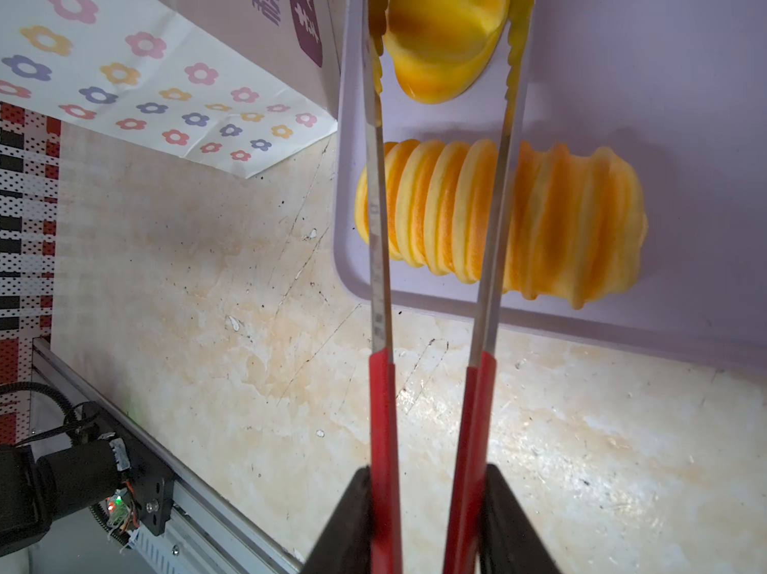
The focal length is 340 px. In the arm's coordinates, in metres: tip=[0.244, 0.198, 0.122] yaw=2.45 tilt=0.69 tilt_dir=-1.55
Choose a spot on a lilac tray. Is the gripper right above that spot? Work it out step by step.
Lilac tray: at (748, 100)
Spot straight below the gripper: (422, 495)
Error right in the image ≈ 0.099 m
Error up in the image ≈ 0.127 m
Image right, in the arm's axes = (cos(yaw), sin(yaw)) = (cos(2.45), sin(2.45)) = (-0.770, 0.638)
Image up, in the arm's axes = (-sin(yaw), cos(yaw)) = (-0.638, -0.770)
Move = error right × image right + error up × image up = 0.099 × (-0.770, 0.638) + 0.127 × (-0.638, -0.770) = (-0.157, -0.035) m
New position = tip + move = (0.244, 0.198) + (-0.157, -0.035) = (0.087, 0.163) m
Length of the move = √((-0.157)² + (-0.035)²) = 0.161 m
Lined up (within 0.02 m)? 0.161 ≥ 0.02, so no
